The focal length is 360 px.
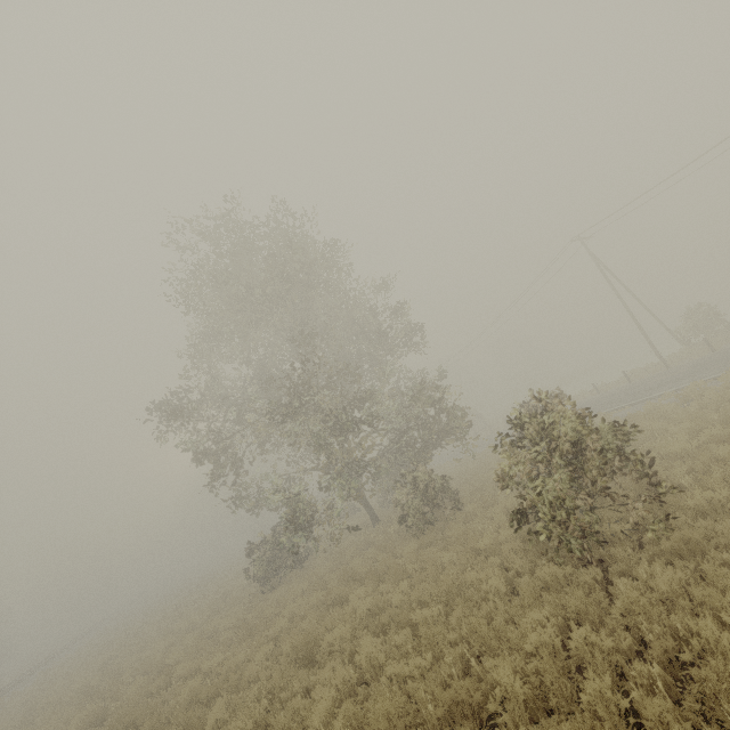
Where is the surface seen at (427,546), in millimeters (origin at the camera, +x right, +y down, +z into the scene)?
(2120, 6203, 12445)

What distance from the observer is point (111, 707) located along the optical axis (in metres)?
12.2

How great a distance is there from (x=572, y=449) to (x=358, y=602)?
23.2 ft

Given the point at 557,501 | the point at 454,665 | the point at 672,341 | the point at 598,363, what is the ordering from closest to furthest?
the point at 454,665, the point at 557,501, the point at 672,341, the point at 598,363

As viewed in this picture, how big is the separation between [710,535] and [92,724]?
58.3 ft

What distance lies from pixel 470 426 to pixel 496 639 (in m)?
13.0

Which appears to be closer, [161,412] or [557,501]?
[557,501]

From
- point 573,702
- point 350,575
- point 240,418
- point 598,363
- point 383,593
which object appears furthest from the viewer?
point 598,363

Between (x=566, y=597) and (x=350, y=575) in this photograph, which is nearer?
(x=566, y=597)

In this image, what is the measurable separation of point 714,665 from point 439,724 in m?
3.55

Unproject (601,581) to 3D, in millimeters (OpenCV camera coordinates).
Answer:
(4164, 3803, 6422)

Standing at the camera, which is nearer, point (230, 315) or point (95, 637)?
point (230, 315)

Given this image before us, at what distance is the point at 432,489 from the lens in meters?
14.4

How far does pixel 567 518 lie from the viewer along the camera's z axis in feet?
23.2

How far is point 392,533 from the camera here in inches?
617

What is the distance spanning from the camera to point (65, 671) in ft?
79.6

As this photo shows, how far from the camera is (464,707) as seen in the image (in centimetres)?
486

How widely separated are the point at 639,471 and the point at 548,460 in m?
1.76

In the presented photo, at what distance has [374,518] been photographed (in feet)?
65.5

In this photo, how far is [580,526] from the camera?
695cm

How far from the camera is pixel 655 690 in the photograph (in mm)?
3971
